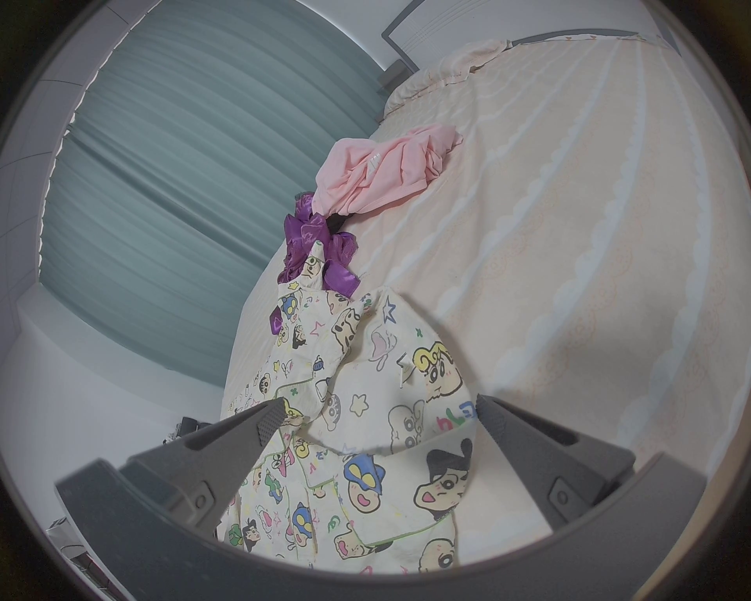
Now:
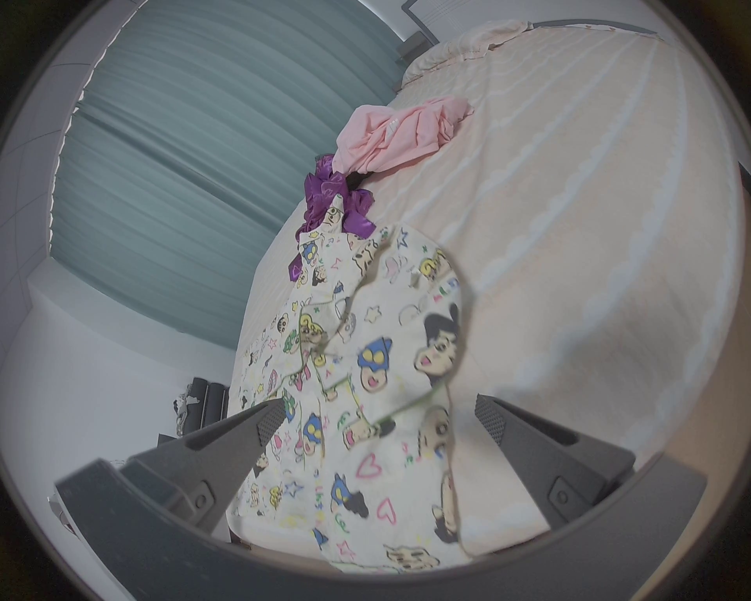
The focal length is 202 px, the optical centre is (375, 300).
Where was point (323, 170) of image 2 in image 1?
[303, 211]
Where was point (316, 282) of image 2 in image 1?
[296, 344]
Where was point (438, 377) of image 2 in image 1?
[443, 512]
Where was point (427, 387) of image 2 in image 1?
[429, 522]
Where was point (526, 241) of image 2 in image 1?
[554, 325]
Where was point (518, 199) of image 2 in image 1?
[537, 259]
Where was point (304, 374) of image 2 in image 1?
[287, 457]
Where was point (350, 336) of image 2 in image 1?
[335, 424]
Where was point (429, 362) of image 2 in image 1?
[432, 500]
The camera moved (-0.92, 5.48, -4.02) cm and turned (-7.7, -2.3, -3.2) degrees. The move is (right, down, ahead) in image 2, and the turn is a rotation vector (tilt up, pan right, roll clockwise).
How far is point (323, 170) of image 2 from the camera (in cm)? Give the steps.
Same point in image 1: (303, 211)
Lens distortion: too large to triangulate
Depth ≈ 45.3 cm
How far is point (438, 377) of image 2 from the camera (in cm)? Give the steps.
Same point in image 1: (443, 512)
Lens distortion: too large to triangulate
Depth ≈ 13.0 cm
